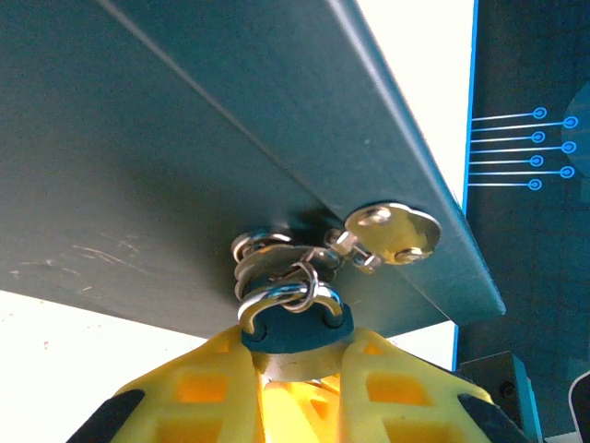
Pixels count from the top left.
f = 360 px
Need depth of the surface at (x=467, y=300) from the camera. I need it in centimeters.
9.2 centimeters
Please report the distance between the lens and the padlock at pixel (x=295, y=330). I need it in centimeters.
7.7 centimeters
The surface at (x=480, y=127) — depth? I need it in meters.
0.602 meters
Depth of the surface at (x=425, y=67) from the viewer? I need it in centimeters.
39.5 centimeters
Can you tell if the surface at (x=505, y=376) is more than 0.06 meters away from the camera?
yep
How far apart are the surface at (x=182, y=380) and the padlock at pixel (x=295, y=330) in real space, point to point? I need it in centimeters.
2.5 centimeters
